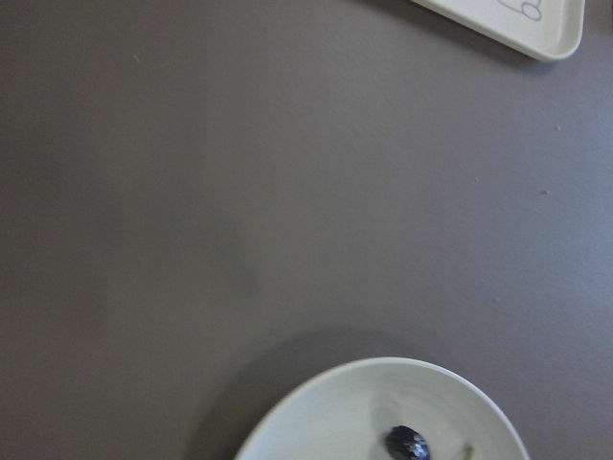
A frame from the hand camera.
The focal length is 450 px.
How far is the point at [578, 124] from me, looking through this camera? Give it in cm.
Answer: Roughly 34.8 centimeters.
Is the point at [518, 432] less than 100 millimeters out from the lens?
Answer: No.
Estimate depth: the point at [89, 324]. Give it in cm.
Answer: Maybe 22.8 centimeters.
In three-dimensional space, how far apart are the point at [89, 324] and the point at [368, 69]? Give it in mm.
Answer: They're about 227 millimeters apart.
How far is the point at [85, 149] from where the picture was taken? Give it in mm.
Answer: Its depth is about 236 millimeters.
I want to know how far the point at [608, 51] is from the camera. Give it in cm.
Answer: Maybe 36.8 centimeters.
